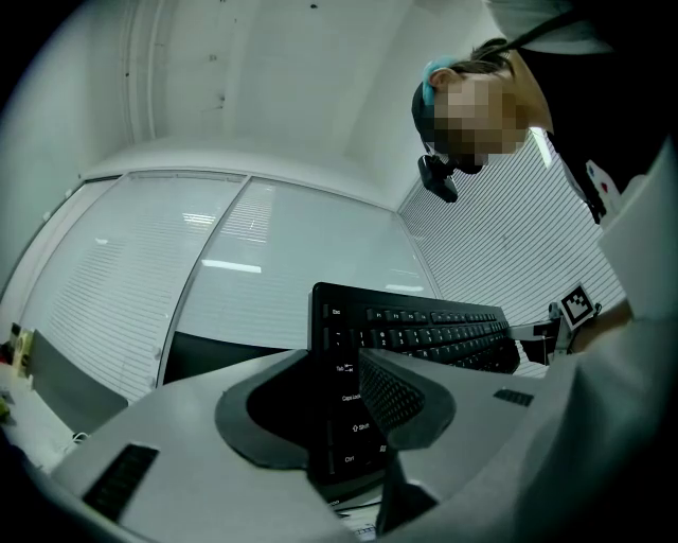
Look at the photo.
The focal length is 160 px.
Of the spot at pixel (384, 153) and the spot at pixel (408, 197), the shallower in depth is the spot at pixel (384, 153).
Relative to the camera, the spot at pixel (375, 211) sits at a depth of 1.32 m.
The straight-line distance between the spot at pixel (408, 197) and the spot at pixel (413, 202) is 0.11 m.
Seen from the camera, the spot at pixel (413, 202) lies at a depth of 1.29 m.
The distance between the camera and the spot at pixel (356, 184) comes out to 1.37 m.
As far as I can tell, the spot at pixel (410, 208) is 1.33 m from the camera.
